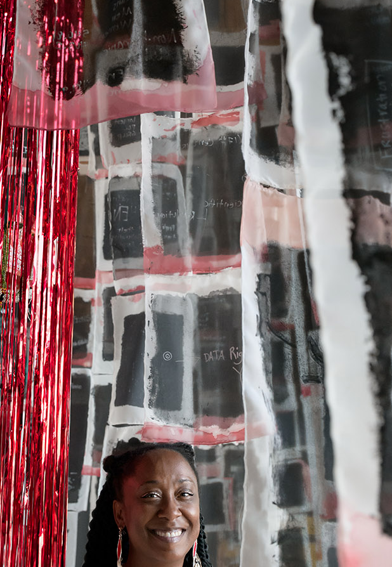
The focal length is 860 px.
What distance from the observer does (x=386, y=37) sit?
689 millimetres

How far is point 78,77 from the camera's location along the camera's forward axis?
923mm

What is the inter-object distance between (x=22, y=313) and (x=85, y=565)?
516 mm

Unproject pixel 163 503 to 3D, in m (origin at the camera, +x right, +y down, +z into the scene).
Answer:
(-0.05, 0.34, 1.38)

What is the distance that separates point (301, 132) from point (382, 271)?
0.44 feet

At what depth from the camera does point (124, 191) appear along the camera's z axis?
115 centimetres

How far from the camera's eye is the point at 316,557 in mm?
684

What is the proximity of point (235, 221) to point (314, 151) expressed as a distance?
12.6 inches

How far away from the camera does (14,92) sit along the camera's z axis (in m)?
0.94

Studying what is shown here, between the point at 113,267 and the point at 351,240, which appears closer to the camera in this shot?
the point at 351,240

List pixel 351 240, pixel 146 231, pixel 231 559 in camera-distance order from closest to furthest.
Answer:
1. pixel 351 240
2. pixel 146 231
3. pixel 231 559

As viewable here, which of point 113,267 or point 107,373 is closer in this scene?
point 113,267

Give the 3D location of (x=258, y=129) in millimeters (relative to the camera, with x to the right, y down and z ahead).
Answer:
(57, -141, 779)

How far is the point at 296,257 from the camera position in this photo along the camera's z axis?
747 millimetres

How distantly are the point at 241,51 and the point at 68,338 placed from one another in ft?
1.52

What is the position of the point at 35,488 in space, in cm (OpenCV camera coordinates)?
(-21, 27, 117)

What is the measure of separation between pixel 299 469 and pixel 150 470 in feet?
2.37

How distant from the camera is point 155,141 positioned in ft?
3.60

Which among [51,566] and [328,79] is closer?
[328,79]

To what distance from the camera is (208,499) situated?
1.43 meters

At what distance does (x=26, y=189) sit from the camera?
1.12 meters

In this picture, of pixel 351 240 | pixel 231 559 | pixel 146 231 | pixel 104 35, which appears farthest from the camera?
pixel 231 559

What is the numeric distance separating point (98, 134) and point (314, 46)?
2.58 feet
